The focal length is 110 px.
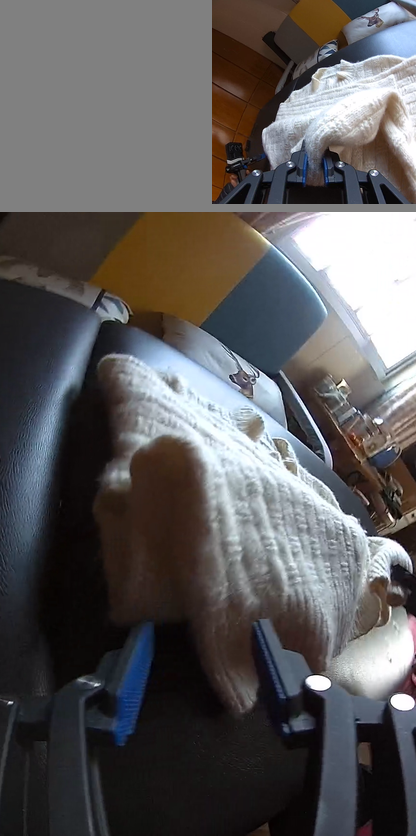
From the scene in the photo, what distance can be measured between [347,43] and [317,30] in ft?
0.905

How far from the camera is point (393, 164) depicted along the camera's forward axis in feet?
0.309

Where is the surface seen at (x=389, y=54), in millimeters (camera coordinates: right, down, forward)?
(172, -115, 193)

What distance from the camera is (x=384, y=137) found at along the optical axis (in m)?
0.111

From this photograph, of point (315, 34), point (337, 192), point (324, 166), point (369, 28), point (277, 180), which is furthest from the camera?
point (315, 34)

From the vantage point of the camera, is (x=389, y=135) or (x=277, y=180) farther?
(x=389, y=135)

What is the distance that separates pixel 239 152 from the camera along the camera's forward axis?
342mm

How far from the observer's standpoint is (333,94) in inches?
9.73

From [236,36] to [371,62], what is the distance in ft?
5.942

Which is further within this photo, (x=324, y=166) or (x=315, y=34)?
(x=315, y=34)

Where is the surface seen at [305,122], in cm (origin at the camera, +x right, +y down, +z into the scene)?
(-1.4, 3.3, 18.0)

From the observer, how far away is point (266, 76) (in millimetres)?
1459

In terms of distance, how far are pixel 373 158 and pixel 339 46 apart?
2.835ft

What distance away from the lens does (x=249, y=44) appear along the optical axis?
1290 mm

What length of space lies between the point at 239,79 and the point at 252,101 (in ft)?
1.183

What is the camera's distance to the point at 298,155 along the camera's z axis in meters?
0.096

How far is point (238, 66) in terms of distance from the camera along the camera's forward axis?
117.7 cm

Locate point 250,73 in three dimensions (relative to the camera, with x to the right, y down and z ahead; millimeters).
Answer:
(-865, -412, 1291)

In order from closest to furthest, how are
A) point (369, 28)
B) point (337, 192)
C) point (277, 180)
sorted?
point (277, 180) < point (337, 192) < point (369, 28)

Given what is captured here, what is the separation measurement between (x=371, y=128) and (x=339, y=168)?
0.054m

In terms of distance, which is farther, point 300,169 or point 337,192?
point 337,192

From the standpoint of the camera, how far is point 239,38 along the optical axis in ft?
3.832

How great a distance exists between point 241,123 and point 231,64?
815 millimetres
